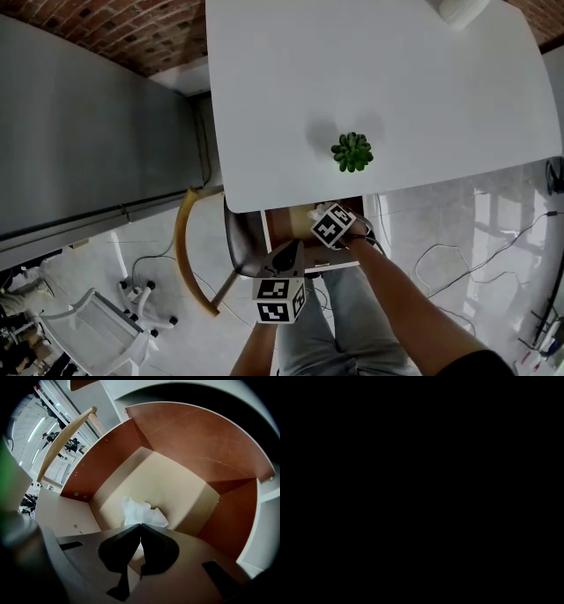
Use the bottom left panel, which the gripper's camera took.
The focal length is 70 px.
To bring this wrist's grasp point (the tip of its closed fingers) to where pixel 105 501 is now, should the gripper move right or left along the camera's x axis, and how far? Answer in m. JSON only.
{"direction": "left", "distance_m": 0.094}

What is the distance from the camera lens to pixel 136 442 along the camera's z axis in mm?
182

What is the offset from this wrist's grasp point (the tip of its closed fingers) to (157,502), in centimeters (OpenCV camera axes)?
(4.4, -3.0, 3.3)

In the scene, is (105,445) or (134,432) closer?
(105,445)

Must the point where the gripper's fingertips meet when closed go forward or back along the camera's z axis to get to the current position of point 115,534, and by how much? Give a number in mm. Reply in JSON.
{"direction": "back", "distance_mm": 41}

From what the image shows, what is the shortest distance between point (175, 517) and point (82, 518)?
0.221 meters

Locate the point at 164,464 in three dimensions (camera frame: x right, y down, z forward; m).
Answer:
(0.063, -0.072, 0.161)

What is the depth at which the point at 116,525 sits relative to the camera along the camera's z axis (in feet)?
0.485

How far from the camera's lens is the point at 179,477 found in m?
0.142

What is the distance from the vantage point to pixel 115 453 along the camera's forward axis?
0.534ft

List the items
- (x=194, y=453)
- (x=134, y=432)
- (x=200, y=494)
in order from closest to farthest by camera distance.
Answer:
(x=194, y=453)
(x=200, y=494)
(x=134, y=432)

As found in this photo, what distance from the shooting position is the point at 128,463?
194 mm

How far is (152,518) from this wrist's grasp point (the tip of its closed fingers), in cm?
3.1

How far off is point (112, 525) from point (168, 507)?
0.141 metres

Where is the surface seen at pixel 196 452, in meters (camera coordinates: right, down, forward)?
(0.103, -0.073, 0.090)

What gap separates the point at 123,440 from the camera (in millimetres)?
150

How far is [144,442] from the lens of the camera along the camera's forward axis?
17.5 centimetres

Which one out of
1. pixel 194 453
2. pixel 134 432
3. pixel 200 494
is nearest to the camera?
pixel 194 453

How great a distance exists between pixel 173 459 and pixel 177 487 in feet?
0.258

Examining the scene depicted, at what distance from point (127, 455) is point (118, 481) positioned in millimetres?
90

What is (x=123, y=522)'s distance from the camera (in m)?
0.146

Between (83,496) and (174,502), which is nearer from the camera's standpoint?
(174,502)

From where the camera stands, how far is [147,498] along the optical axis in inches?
5.83

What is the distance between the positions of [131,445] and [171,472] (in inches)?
5.60

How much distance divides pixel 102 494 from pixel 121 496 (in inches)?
2.81

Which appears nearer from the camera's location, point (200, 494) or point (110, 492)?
point (200, 494)

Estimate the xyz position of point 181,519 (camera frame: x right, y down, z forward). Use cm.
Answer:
(8.2, 5.8, 11.7)
